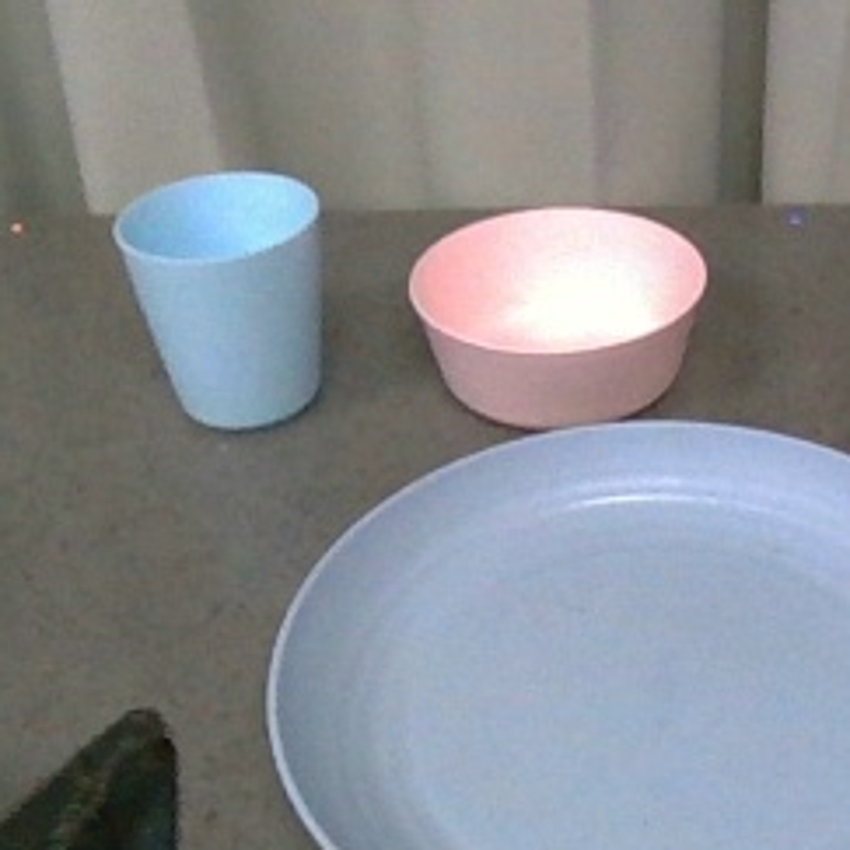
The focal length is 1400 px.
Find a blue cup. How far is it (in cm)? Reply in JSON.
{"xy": [246, 316], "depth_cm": 52.2}
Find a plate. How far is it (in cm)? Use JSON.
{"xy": [659, 711], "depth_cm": 41.7}
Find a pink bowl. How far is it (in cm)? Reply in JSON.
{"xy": [557, 309], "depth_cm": 61.1}
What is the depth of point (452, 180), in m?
0.732
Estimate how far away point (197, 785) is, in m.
0.402
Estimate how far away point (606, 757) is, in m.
0.402
